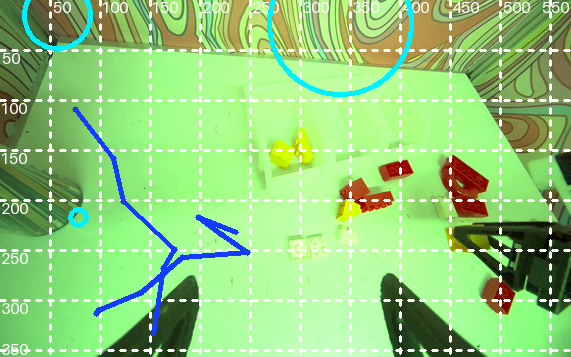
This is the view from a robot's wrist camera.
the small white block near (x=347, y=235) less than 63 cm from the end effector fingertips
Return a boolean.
true
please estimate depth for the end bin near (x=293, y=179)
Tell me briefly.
35.4 cm, roughly.
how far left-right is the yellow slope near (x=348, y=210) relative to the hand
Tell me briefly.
Estimate: 11.4 cm to the right.
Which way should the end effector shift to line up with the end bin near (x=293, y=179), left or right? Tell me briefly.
Right, I think.
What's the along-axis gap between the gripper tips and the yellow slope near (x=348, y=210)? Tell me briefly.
23.3 cm or so.
